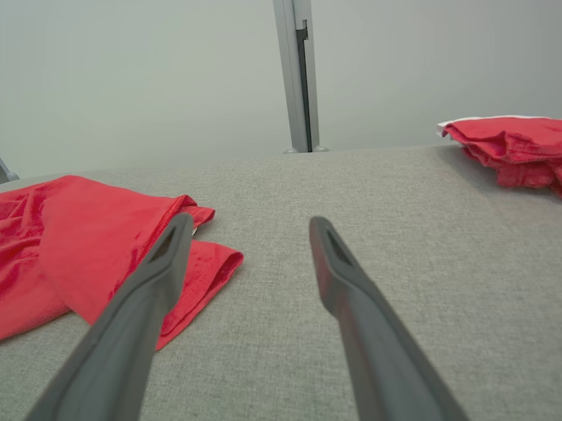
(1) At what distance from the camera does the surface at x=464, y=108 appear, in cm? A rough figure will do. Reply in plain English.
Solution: Relative to the camera, the surface at x=464, y=108 sits at a depth of 59 centimeters.
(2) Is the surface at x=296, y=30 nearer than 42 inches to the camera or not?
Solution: Yes.
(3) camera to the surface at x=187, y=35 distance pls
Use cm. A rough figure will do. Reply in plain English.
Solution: In camera coordinates, the surface at x=187, y=35 has a depth of 58 centimeters.
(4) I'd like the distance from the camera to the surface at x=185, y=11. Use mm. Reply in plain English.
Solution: The surface at x=185, y=11 is at a depth of 559 millimeters.
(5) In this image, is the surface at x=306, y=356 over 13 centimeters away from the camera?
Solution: Yes.
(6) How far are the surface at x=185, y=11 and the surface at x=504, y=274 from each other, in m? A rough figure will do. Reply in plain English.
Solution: A string stretched from the surface at x=185, y=11 to the surface at x=504, y=274 would measure 0.65 meters.
